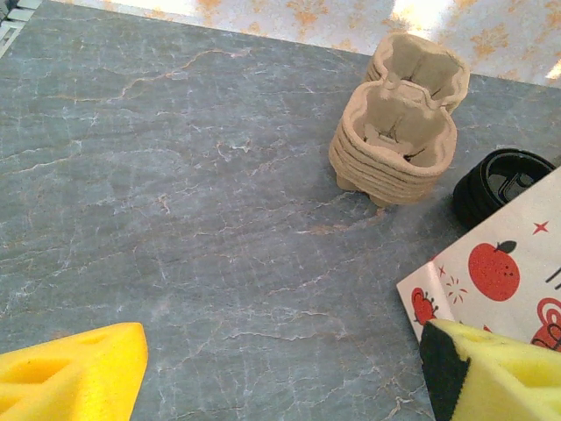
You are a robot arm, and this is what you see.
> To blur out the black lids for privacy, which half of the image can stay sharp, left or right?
left
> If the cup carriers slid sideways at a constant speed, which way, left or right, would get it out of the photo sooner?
right
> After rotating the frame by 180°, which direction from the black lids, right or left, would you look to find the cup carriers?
right
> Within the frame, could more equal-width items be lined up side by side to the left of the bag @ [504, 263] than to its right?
yes
